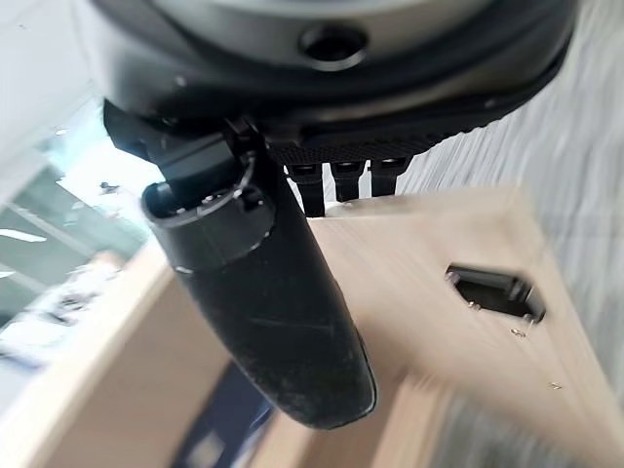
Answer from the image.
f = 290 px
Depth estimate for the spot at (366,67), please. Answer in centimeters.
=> Close to 4.4 cm.
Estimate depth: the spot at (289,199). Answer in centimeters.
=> I'd estimate 6.8 cm.
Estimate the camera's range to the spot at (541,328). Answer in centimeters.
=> That's 11.9 cm.
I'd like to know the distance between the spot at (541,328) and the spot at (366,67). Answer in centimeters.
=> About 12.8 cm apart.
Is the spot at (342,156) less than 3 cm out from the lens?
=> no
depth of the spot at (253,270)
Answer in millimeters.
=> Somewhere near 63 mm.
